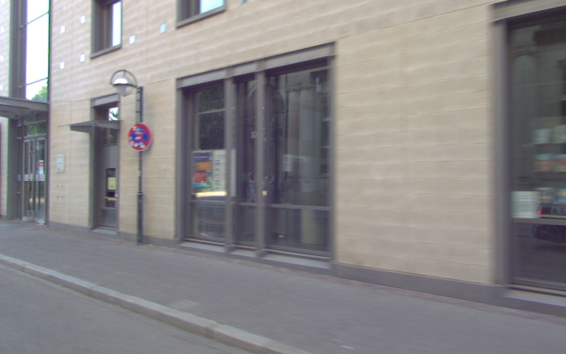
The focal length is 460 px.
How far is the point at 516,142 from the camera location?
17.8 ft

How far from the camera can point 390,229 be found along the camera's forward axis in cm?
614

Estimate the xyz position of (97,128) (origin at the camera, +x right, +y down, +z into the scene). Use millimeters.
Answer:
(-4783, -1210, 11512)

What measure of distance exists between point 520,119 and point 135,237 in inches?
306

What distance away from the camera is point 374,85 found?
20.7 ft

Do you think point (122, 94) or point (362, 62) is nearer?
point (362, 62)

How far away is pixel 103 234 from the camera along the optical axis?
11.0 metres

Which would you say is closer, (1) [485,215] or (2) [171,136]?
(1) [485,215]

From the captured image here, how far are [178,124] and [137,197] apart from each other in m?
2.02

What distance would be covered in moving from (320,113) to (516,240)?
4779 mm

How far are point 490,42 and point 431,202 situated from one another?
1.94m

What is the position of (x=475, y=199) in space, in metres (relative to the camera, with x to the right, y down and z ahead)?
(2.24, 0.25, 5.47)

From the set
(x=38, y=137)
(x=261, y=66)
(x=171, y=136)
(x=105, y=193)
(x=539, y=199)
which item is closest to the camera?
(x=539, y=199)

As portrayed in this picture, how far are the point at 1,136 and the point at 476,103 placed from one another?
1571cm

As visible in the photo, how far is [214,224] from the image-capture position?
9463mm

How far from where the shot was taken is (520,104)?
5.45 m

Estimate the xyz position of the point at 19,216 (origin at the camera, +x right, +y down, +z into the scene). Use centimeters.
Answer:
(-875, 127, 1480)

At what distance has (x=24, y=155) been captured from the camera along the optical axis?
1475cm

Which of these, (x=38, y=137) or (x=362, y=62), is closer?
(x=362, y=62)

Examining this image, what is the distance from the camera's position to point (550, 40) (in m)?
6.30

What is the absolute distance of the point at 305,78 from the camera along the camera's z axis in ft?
29.2

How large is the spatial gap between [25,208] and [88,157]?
5.23 m

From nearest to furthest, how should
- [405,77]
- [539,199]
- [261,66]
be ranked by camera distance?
[539,199] → [405,77] → [261,66]
